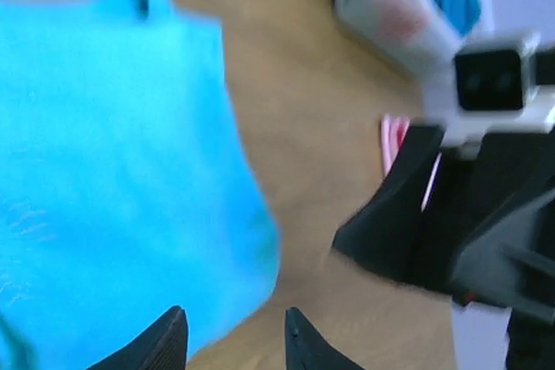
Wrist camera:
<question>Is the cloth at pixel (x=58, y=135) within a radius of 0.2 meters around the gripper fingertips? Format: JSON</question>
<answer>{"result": true}</answer>
